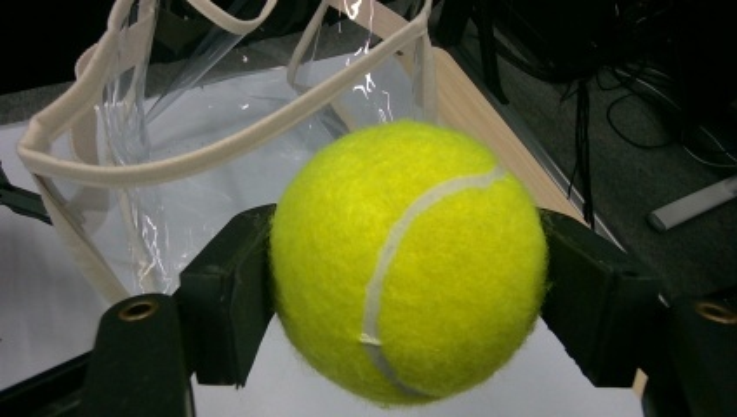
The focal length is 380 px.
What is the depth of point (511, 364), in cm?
32.5
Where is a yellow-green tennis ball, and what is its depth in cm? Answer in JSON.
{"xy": [409, 261], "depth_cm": 6.9}
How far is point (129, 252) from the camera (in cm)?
33.7
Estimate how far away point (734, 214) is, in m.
1.262
